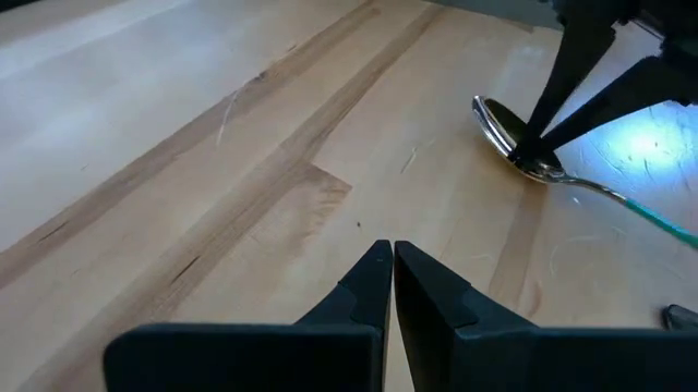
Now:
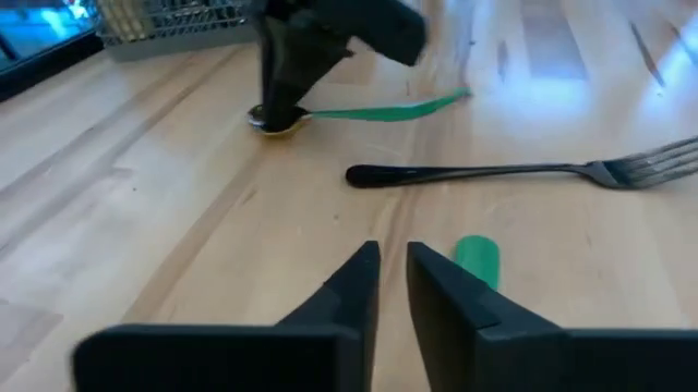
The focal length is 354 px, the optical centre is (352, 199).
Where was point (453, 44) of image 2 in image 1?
out of view
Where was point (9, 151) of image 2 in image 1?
[156, 70]
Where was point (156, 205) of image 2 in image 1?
hidden
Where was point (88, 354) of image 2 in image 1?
on the gripper
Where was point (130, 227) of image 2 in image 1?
hidden
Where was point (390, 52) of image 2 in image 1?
moved
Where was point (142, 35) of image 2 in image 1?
out of view
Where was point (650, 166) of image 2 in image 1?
out of view
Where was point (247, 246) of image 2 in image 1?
out of view
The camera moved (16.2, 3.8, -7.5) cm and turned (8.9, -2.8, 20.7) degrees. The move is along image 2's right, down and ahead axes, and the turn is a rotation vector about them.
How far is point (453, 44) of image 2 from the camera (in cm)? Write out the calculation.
In image 1: out of view, so can't triangulate
Depth by eye ≈ 35.1 cm
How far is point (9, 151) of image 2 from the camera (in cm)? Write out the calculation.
In image 1: (156, 70)
Lens distortion: small
With the camera's turn undone = (156, 70) rotated by (-8.9, 2.8, -20.7) degrees = (161, 200)
Disparity in x = 161 − 9 = 152 px
Pixels from centre = 161 − 352 = -191 px
Depth = (focal length × move right − pixels from centre × move ahead) / disparity = (354 × 16.2 − (-191) × (-7.5)) / 152 = (5734.8 − 1432.5) / 152 = 4302.3 / 152 = 28.3 cm
